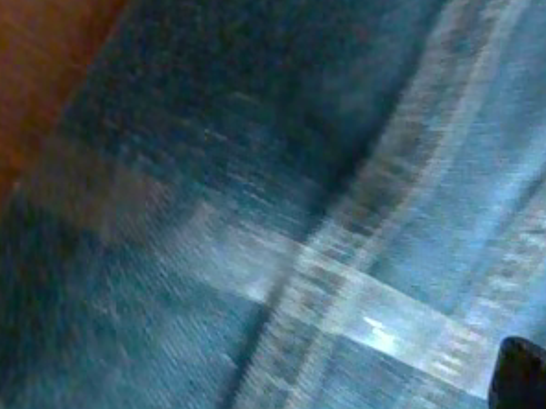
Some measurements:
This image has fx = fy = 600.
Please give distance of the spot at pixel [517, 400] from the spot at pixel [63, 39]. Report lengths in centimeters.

11.1 centimeters

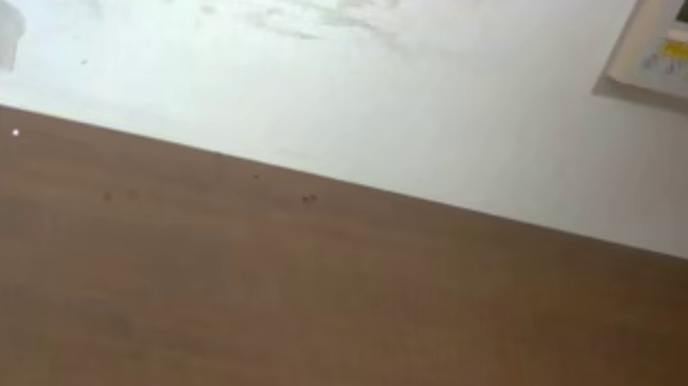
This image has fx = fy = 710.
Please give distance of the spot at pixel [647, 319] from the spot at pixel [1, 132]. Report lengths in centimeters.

52.2 centimeters

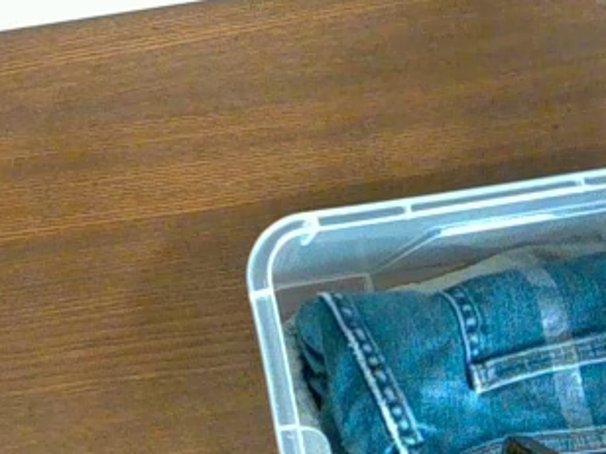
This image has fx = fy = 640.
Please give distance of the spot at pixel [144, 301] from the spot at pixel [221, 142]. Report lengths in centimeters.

11.9 centimeters

